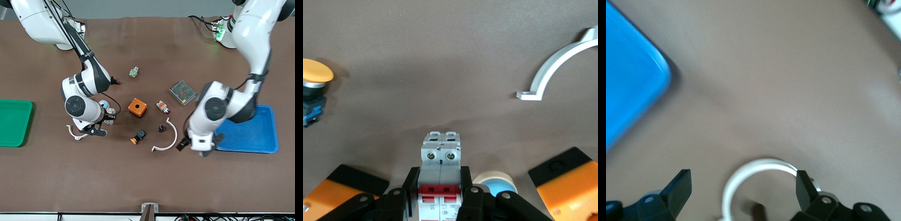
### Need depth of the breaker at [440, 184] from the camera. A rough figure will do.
Around 14 centimetres.

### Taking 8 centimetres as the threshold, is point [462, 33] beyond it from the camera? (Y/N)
Y.

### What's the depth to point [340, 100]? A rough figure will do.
Roughly 22 centimetres.

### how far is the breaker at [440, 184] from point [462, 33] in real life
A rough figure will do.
They're about 15 centimetres apart.

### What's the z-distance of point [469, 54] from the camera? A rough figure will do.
About 20 centimetres from the camera.

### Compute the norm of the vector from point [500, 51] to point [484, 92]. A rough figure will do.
roughly 5 centimetres

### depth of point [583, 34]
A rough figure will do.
Around 19 centimetres.

